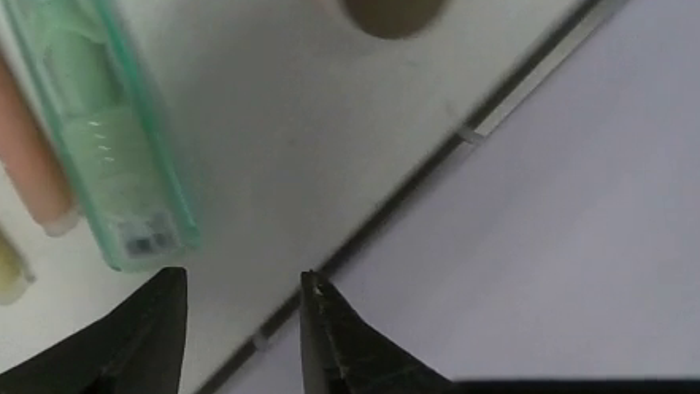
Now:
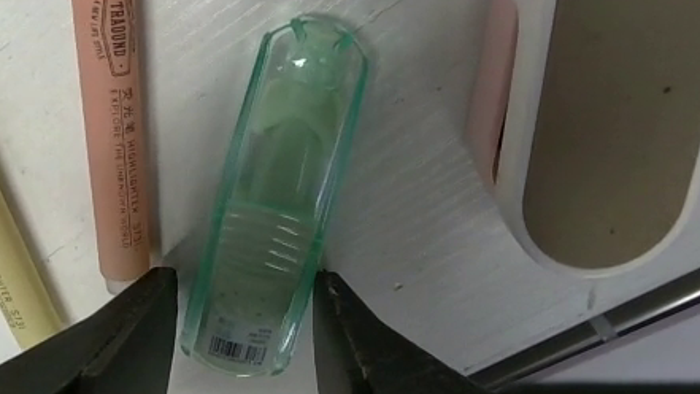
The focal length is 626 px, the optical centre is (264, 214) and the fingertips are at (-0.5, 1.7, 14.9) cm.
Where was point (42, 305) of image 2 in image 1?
out of view
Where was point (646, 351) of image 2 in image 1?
[508, 145]
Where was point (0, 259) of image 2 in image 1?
out of view
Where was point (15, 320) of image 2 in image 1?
out of view
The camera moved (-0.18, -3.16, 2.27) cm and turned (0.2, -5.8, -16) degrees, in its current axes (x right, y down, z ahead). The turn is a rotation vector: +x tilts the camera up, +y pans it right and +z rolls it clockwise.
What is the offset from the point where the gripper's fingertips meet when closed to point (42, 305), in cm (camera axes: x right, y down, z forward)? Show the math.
Match in image 1: out of view, so can't triangulate
Depth by eye ≈ 15.0 cm
Right of the camera = (x − centre x) × depth ÷ focal length = (42 − 264) × 15.0 ÷ 626 = -5.3 cm
Down from the camera = (y − centre y) × depth ÷ focal length = (305 − 214) × 15.0 ÷ 626 = 2.2 cm
Offset = (right, down, depth) − fingertips = (-5.3, 2.2, 15.0) − (-0.5, 1.7, 14.9) = (-4.8, 0.5, 0.1) cm
Between the fingers? maybe
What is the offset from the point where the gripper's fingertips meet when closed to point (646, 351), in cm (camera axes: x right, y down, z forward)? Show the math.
Match in image 1: (508, 145)
Lens distortion: small
With the camera's turn undone = (508, 145) rotated by (-0.2, 5.8, 16) degrees = (593, 226)
Disparity in y = 226 − 351 = -125 px
Pixels from centre = 226 − 214 = 12 px
Depth = (focal length × move down − pixels from centre × move ahead) ÷ disparity = (626 × (-3.16) − 12 × 2.27) ÷ (-125) = (-1978.16 − 27.24) ÷ (-125) = -2005.4 ÷ (-125) = 16.0 cm
Right of the camera ≈ 9.9 cm
Down from the camera ≈ 3.6 cm
Offset = (right, down, depth) − fingertips = (9.9, 3.6, 16.0) − (-0.5, 1.7, 14.9) = (10.4, 1.9, 1.1) cm
Between the fingers? no
